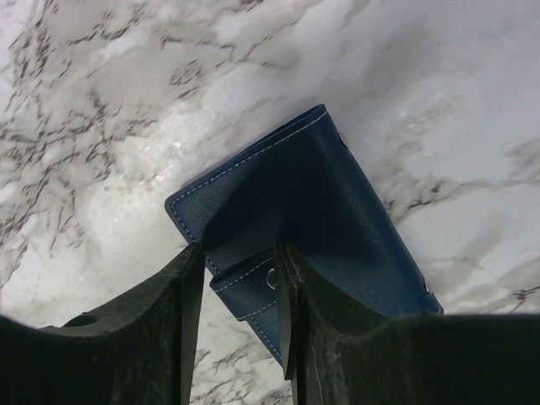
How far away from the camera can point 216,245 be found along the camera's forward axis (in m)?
0.153

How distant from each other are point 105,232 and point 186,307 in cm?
8.8

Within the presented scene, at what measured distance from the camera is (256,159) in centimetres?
13.9

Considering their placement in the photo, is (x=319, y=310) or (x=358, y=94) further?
(x=358, y=94)

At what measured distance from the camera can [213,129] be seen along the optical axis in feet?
0.482

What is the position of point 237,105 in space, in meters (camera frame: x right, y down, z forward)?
(-0.013, -0.038, 0.142)

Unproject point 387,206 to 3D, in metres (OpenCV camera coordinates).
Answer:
(0.049, 0.002, 0.153)

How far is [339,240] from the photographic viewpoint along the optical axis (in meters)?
0.146

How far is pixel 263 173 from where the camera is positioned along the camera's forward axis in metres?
0.141

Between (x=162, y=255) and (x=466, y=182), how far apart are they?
13.5 cm

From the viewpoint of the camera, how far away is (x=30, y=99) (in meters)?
0.148

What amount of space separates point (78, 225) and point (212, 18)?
0.367ft

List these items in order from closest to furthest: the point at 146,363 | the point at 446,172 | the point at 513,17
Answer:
the point at 146,363
the point at 513,17
the point at 446,172

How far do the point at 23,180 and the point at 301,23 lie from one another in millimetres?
140

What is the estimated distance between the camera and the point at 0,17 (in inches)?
5.37

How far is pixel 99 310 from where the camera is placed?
0.265 feet

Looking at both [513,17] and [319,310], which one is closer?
[319,310]

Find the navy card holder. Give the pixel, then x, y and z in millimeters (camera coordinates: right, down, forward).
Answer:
(319,203), at (19, 1, 142)
